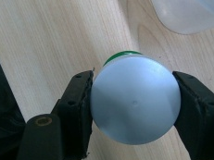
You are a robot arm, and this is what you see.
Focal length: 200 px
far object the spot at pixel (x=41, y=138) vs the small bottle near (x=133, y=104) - the small bottle near (x=133, y=104)
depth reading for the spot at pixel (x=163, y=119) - 3 in
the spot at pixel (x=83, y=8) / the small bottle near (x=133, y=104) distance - 5 in
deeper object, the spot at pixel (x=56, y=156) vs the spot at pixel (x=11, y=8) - the spot at pixel (x=11, y=8)
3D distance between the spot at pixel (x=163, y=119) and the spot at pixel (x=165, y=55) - 4 in
